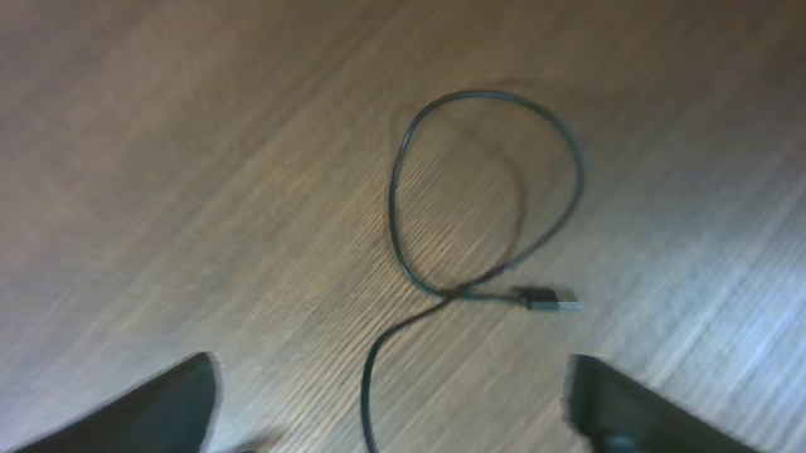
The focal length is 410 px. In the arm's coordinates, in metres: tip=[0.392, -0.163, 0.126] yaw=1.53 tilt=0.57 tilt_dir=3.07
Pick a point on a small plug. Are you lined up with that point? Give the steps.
Small plug: at (542, 297)
Spot straight below the gripper: (396, 321)
Offset right in the picture ≈ 0.082 m
Offset up in the picture ≈ 0.013 m
Picture right, in the arm's axes = (cos(yaw), sin(yaw)) = (cos(1.53), sin(1.53)) = (0.041, 0.999)
Picture up, in the arm's axes = (-sin(yaw), cos(yaw)) = (-0.999, 0.041)
Move = offset right * picture right + offset up * picture up = 0.082 * (0.041, 0.999) + 0.013 * (-0.999, 0.041) = (-0.010, 0.082) m
Target = tip + move = (0.392, -0.163) + (-0.010, 0.082) = (0.382, -0.081) m
Length of the move = sqrt((-0.010)^2 + 0.082^2) = 0.083 m
Lined up (within 0.02 m)? 0.083 >= 0.02, so no
